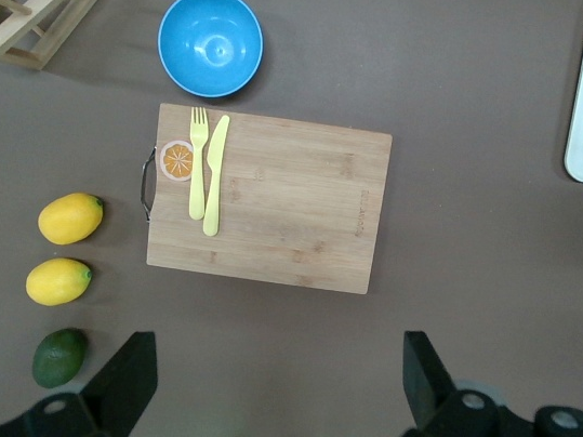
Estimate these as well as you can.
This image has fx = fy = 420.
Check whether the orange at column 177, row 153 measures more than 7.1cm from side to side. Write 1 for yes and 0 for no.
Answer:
0
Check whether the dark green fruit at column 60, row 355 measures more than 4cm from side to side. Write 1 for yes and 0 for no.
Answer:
1
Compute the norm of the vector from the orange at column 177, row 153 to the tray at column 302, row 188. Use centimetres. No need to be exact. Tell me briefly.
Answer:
About 18cm, straight-line.
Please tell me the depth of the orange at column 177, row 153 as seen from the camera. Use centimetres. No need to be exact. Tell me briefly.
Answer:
It's about 59cm away.
